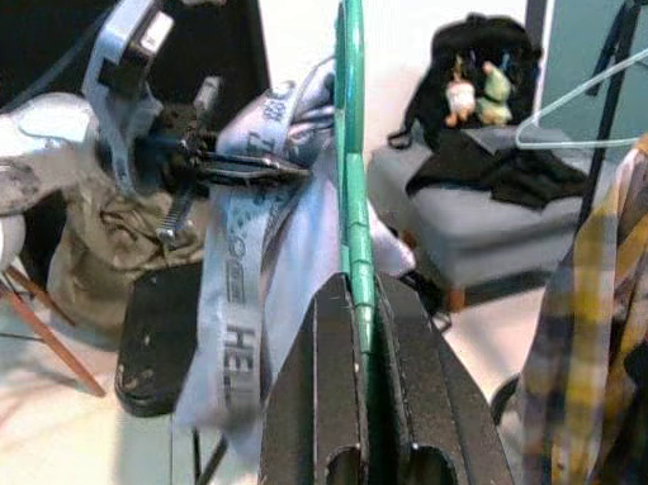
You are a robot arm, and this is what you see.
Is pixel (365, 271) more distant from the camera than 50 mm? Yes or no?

Yes

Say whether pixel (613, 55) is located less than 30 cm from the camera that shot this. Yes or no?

No

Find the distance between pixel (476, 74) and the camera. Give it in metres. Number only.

1.183

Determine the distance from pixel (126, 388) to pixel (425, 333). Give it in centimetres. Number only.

83.5

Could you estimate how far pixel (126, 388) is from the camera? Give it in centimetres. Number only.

81.8

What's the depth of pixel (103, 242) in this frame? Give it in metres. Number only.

1.115

